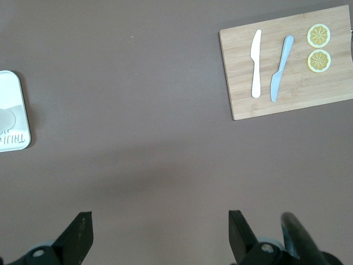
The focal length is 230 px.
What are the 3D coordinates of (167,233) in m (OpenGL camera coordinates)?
(-0.028, -0.294, -0.673)

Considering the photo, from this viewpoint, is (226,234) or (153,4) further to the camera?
(226,234)

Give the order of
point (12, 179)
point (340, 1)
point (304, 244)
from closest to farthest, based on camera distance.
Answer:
point (304, 244) → point (340, 1) → point (12, 179)

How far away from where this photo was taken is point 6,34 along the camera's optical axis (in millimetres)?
618

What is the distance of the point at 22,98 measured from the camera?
63.2 centimetres

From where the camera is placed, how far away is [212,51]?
0.610 metres

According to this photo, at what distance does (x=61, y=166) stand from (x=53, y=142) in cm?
7.0

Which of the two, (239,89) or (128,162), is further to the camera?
(128,162)

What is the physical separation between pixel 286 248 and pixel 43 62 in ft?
2.311

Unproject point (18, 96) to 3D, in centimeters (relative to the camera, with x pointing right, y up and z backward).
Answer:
(-43.6, 10.1, -63.1)

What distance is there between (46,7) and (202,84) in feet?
1.522

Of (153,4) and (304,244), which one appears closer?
(304,244)

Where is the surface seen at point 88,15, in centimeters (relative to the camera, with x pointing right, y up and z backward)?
(-23.4, 31.2, -60.8)

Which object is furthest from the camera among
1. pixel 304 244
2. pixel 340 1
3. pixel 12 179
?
pixel 12 179

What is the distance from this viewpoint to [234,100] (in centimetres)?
61.1

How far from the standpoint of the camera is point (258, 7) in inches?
23.41

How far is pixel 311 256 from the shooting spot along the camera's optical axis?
9.6 centimetres

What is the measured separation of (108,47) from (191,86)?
0.809 ft

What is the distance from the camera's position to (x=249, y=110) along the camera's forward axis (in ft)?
2.012

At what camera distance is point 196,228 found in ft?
2.196

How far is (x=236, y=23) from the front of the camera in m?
0.600

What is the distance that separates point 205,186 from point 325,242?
15.18 inches

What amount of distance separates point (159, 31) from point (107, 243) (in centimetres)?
62.0
